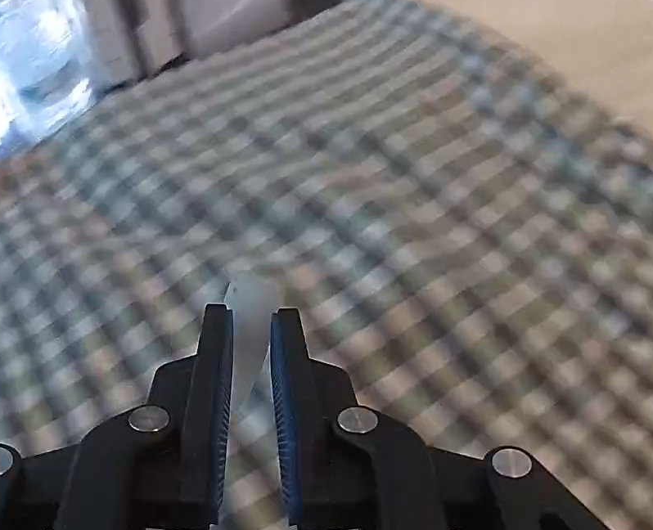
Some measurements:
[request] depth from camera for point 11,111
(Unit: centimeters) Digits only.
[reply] 121.7
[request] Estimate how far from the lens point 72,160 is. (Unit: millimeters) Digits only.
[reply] 263
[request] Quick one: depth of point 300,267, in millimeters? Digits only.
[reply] 209
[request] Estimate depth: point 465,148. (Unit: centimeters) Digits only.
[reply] 24.7
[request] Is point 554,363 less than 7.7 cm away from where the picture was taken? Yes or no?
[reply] No.
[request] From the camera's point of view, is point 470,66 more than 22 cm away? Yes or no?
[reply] Yes.
